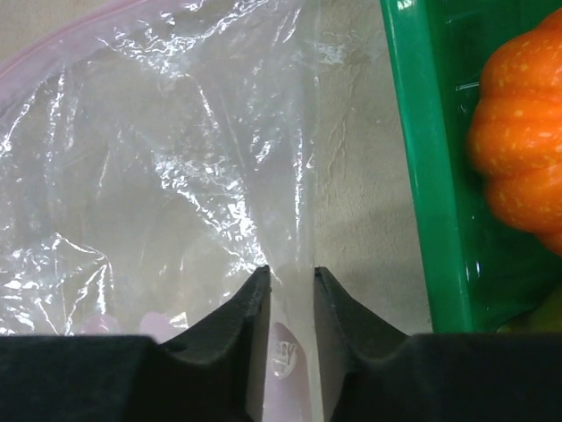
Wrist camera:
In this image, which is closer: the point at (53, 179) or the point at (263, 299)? The point at (263, 299).
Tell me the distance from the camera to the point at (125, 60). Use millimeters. 209mm.
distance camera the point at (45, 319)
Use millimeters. 262mm.
